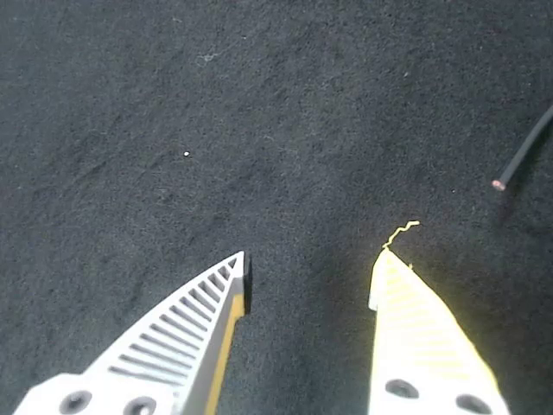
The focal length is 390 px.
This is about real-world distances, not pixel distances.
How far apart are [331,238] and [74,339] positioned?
0.122 meters

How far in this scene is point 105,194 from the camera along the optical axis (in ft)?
0.620

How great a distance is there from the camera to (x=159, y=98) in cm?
19.5

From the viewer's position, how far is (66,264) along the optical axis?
0.184m

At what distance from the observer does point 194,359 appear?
84 mm

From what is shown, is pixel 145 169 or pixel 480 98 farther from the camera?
pixel 145 169

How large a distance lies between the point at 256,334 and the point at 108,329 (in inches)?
2.62

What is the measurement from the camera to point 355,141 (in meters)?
0.170

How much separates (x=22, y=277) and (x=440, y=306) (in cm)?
18.3

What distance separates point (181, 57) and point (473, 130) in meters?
0.140

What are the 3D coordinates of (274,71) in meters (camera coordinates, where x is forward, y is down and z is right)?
(0.186, -0.062, 0.003)

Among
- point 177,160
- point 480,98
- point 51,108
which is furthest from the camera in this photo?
point 51,108

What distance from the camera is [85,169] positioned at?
0.194 m

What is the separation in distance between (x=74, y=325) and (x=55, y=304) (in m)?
0.014

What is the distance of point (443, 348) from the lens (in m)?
0.084

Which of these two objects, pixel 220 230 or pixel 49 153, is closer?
pixel 220 230

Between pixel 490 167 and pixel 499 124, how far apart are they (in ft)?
0.062

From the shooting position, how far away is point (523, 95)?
0.161m

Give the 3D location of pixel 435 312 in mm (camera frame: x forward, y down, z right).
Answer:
(95, 27, 41)

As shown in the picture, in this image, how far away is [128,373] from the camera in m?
0.080

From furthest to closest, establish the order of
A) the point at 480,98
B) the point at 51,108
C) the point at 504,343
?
the point at 51,108, the point at 480,98, the point at 504,343

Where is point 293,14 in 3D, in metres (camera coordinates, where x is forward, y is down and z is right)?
(0.191, -0.091, 0.013)

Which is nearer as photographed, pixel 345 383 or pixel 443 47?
pixel 345 383
